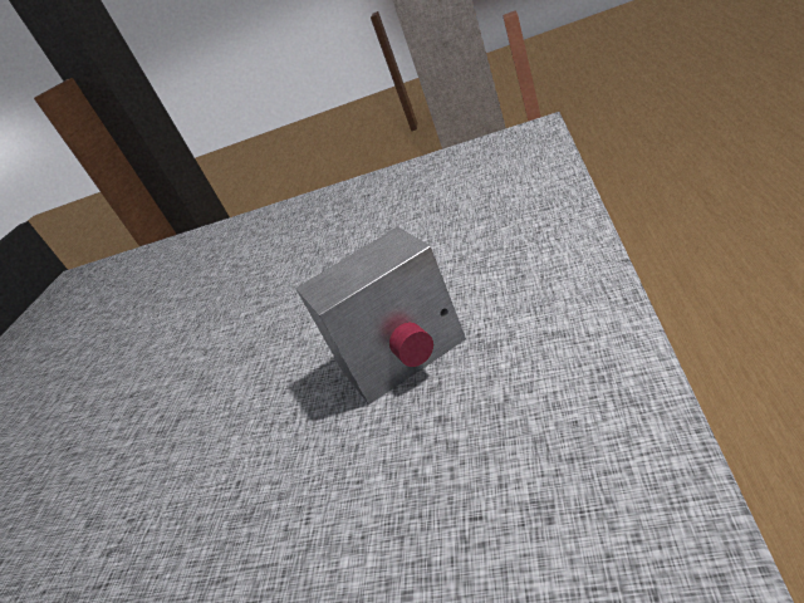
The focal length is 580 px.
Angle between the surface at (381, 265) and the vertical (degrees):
90 degrees
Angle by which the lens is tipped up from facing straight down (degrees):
57 degrees
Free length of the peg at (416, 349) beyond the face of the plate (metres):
0.019m
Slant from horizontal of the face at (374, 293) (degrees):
90 degrees
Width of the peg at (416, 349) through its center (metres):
0.031m
